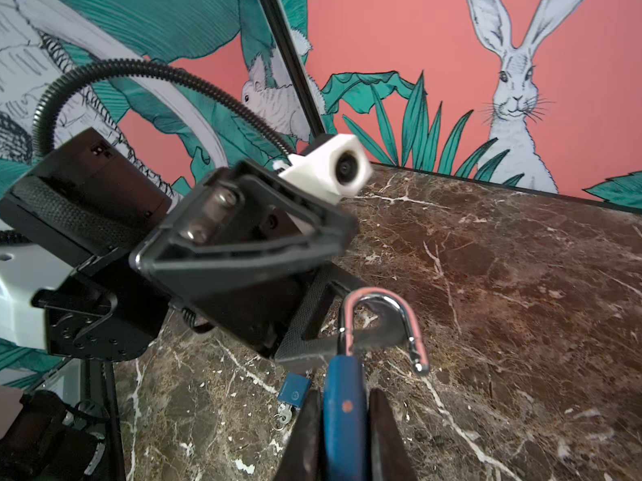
(1) How far off is pixel (117, 304) from whoever took this picture? No need to be exact. Tell me briefly.
Solution: The camera is 188 mm from pixel (117, 304).
(2) How far off is pixel (298, 400) from whoever took this picture? No need to be exact. Tell me briefly.
Solution: The camera is 349 mm from pixel (298, 400).
(3) How far off is the blue padlock at (343, 416) from whoever took this picture? No need to be exact. Tell me briefly.
Solution: The camera is 72 mm from the blue padlock at (343, 416).
(4) How far off is pixel (401, 162) from whoever took this picture? No need to be exact. Tell me briefly.
Solution: The camera is 678 mm from pixel (401, 162).
(5) How far off is pixel (89, 443) from whoever took this picture? No need to be exact. Tell me briefly.
Solution: The camera is 411 mm from pixel (89, 443).
(6) How far off is pixel (221, 220) from whoever took this picture? No need to be exact. Tell me briefly.
Solution: The camera is 123 mm from pixel (221, 220).
(7) Please report the distance between the lens and pixel (360, 441). No need to be exact. Tell me briefly.
Solution: The depth is 65 mm.
(8) Taking depth into account, what's the distance between pixel (89, 443) and the blue padlock at (343, 416)? No need to be exact. Tell me briefly.
Solution: Just about 532 mm.
